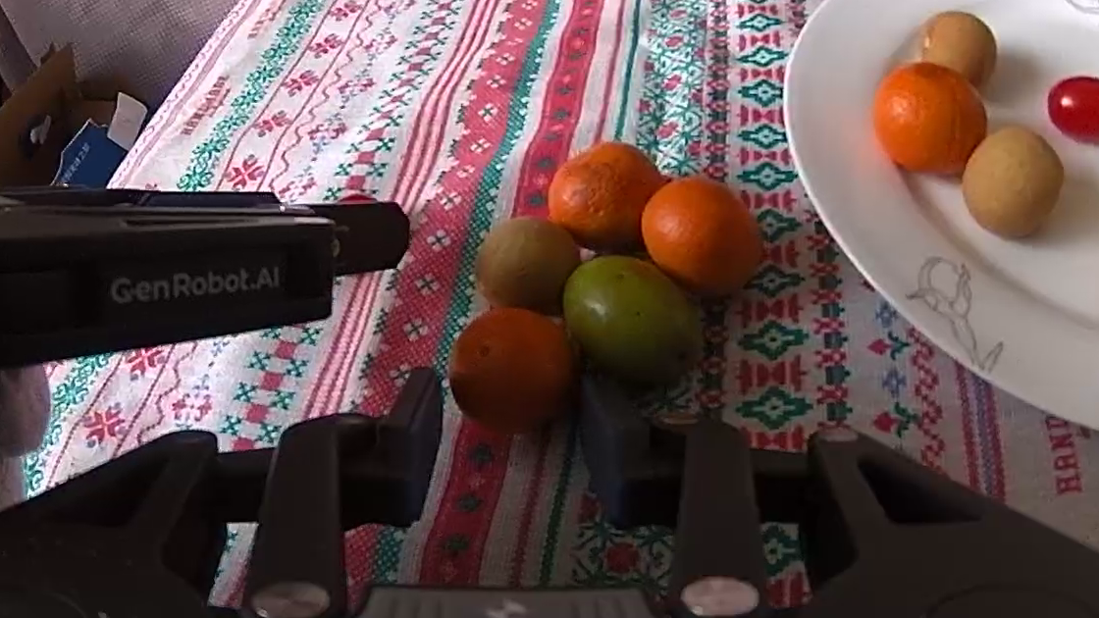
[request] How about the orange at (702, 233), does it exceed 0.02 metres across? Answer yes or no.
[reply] Yes
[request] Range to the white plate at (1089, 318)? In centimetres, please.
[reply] Approximately 13.5 centimetres.
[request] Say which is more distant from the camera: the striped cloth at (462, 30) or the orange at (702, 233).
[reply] The more distant is the striped cloth.
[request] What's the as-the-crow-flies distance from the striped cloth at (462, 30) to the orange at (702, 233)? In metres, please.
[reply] About 0.175 metres, straight-line.
